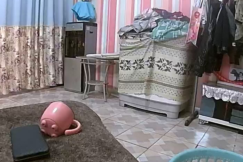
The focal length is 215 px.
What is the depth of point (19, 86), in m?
2.776
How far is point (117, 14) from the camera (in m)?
2.756
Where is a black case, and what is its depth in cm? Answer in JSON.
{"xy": [28, 143], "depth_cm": 44.3}
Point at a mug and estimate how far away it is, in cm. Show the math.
Pixel: (58, 120)
Endpoints: (39, 121), (74, 117)
Apparent size = √((74 - 39)² + (121 - 117)²) = 35 px
Actual size ≈ 8.9 cm
Depth = focal length · actual size / apparent size = 215 · 8.9 / 35 = 54.7 cm
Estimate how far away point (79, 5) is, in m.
2.807
